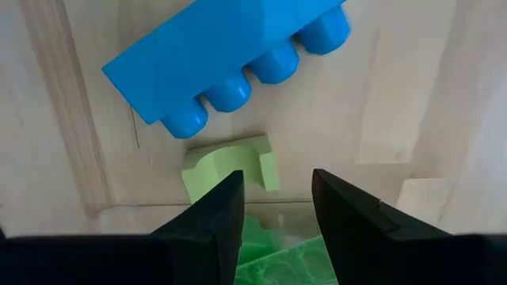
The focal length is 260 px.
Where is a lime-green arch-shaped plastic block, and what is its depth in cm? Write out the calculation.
Position in the image: (245, 154)
Endpoints: (182, 177), (275, 161)
Apparent span = √((275 − 182)² + (177 − 161)²) = 94 px
Physical span ≈ 6.3 cm
Depth = focal length × physical span / apparent span = 260 × 6.3 / 94 = 17.4 cm
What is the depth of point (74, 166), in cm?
19.3
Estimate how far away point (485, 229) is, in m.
0.252
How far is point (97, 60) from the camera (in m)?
0.164
